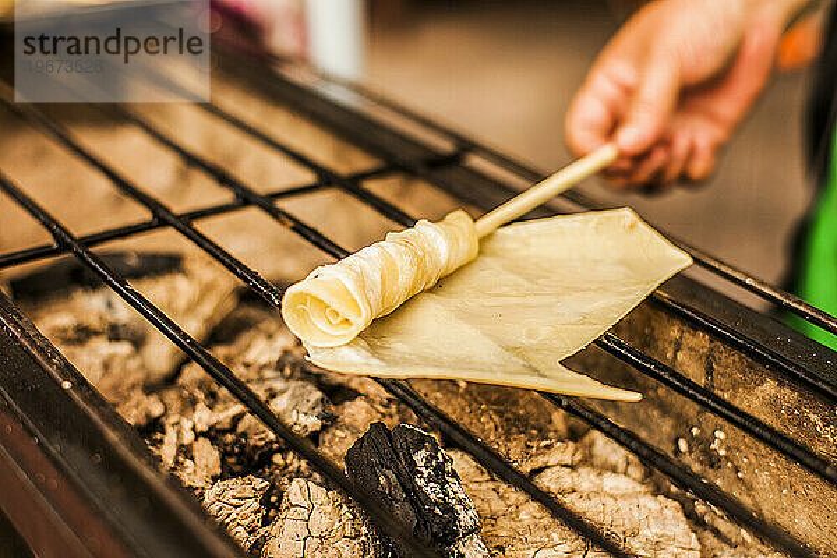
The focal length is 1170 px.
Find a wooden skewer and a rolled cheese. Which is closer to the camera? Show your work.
Wooden skewer: at (547, 189), depth ≈ 60.2 cm
Rolled cheese: at (377, 279), depth ≈ 49.7 cm
Comparison: 49.7 < 60.2
Closer to the camera: rolled cheese
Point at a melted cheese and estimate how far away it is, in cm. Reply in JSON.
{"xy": [518, 307], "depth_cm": 53.8}
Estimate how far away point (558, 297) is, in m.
0.546
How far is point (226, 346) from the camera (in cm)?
63.1
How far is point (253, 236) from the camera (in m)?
0.760
